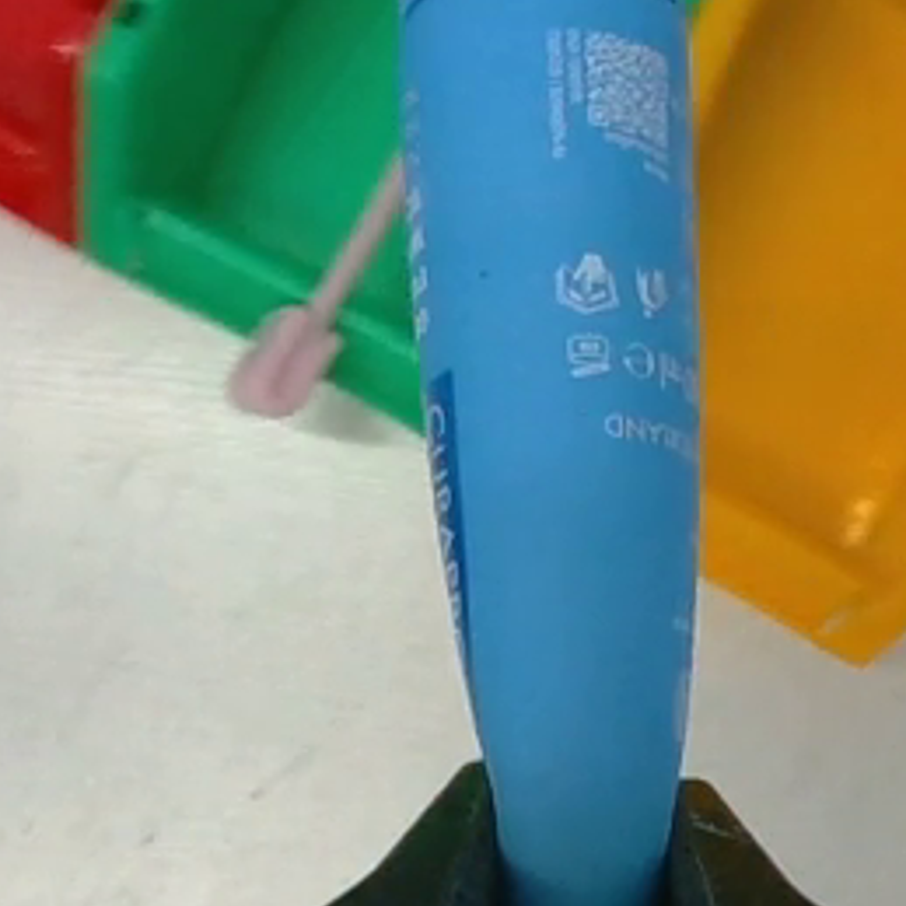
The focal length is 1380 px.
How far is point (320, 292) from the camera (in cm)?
35.1
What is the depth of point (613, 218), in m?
0.121
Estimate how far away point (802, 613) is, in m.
0.376
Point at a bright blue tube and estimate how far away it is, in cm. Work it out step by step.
Location: (550, 145)
Edges: (456, 620), (690, 611)
Apparent size = √((690 − 456)² + (620 − 611)²) = 234 px
True size ≈ 2.1 cm
Depth = focal length × true size / apparent size = 1380 × 2.1 / 234 = 12.4 cm
